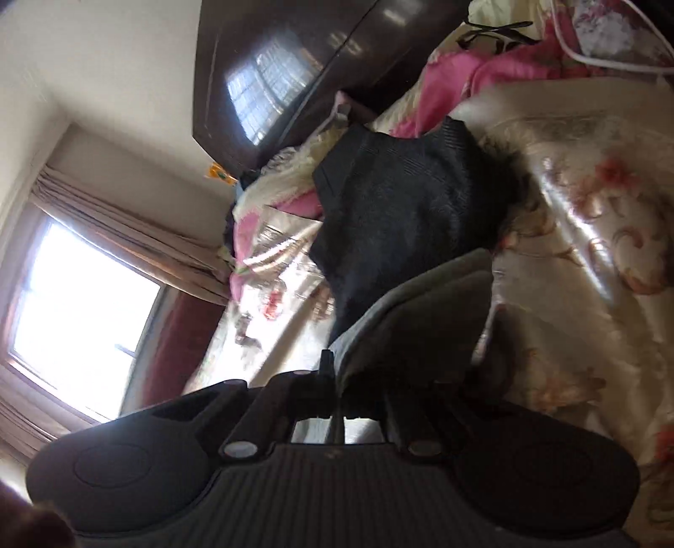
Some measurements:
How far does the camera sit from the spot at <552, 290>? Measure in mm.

I'd say 119 mm.

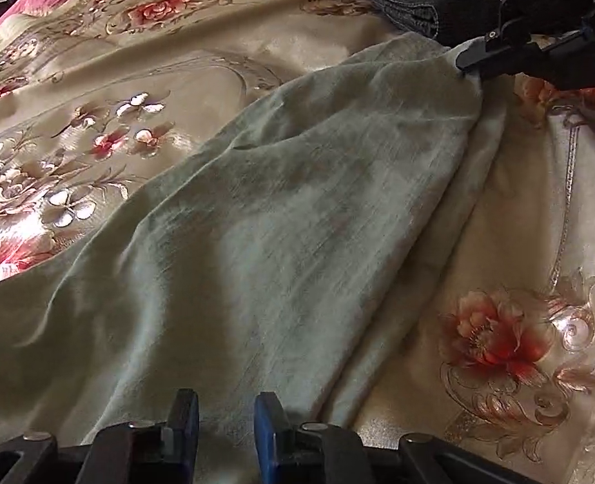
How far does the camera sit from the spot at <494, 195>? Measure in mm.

I'd say 254 mm.

